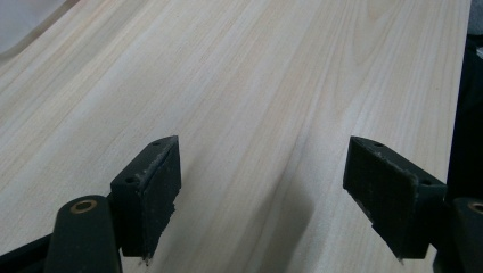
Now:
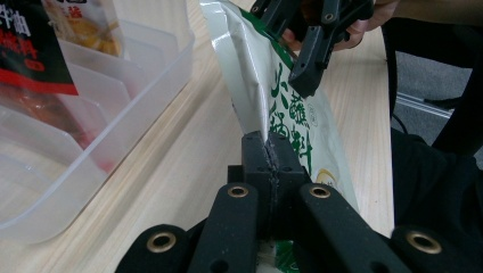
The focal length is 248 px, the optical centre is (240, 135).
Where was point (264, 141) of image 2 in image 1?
moved
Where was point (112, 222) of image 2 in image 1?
[82, 56]
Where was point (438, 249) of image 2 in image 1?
on the gripper
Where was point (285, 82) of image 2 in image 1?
moved
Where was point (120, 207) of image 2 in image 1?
[94, 40]
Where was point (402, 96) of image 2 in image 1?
hidden
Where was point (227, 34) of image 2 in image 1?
out of view
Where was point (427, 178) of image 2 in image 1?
[479, 88]
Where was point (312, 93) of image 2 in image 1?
moved
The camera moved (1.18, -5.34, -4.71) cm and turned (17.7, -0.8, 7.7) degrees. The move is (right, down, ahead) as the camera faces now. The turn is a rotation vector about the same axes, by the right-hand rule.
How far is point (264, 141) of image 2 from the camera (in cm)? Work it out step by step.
Match in image 1: it moved, so can't triangulate
Estimated depth ≈ 10.1 cm
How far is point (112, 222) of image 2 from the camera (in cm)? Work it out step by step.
Match in image 1: (82, 56)
Lens distortion: small
Corrected for the turn = (82, 56) rotated by (-17.7, 0.8, -7.7) degrees = (89, 156)
Parallax in y = 156 - 222 = -66 px
Pixels from centre = 156 - 135 = 21 px
Depth = (focal length * move down - pixels from centre * move ahead) / parallax = (248 * (-5.34) - 21 * (-4.71)) / (-66) = (-1324.32 - (-98.91)) / (-66) = -1225.41 / (-66) = 18.6 cm
